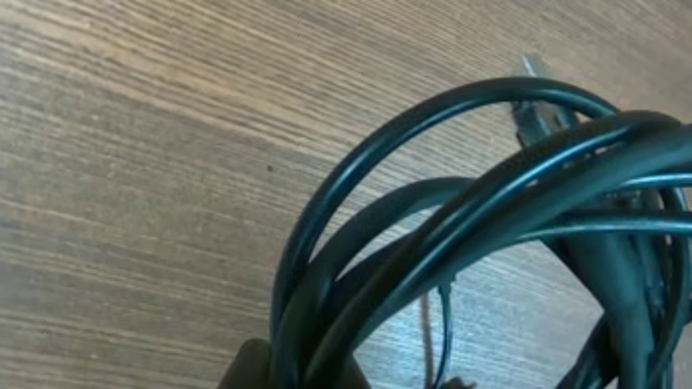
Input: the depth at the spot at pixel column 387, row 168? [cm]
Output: The spot at pixel column 387, row 168 sits about 28.2 cm away.
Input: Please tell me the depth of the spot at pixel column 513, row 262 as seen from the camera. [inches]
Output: 12.2 in.
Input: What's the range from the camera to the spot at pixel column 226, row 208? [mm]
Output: It's 240 mm away.
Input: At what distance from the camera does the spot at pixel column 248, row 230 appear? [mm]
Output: Roughly 245 mm from the viewpoint.
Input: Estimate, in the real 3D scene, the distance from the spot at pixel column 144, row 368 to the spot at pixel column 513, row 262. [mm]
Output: I'd say 172 mm.
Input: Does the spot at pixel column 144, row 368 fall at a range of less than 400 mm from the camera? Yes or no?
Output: yes
